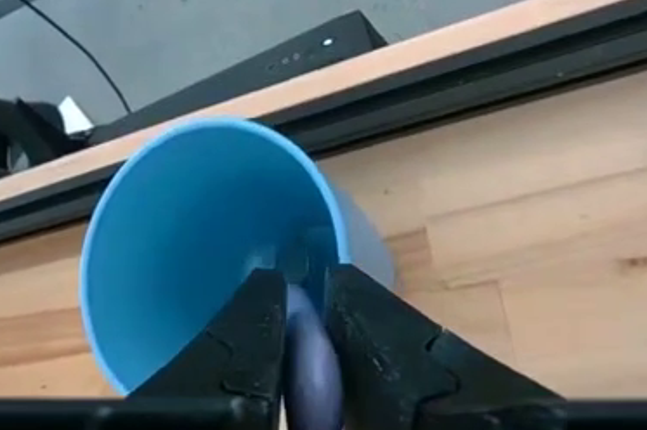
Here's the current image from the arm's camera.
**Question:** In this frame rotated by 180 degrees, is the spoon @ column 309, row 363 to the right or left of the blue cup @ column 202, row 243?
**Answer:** Left.

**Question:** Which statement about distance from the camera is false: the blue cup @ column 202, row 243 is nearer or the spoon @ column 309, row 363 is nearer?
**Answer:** The blue cup is nearer.

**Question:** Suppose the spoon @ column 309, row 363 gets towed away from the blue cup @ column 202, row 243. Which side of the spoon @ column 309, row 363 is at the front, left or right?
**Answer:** Right.

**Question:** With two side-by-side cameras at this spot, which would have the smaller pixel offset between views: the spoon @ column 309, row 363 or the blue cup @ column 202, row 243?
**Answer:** The blue cup.

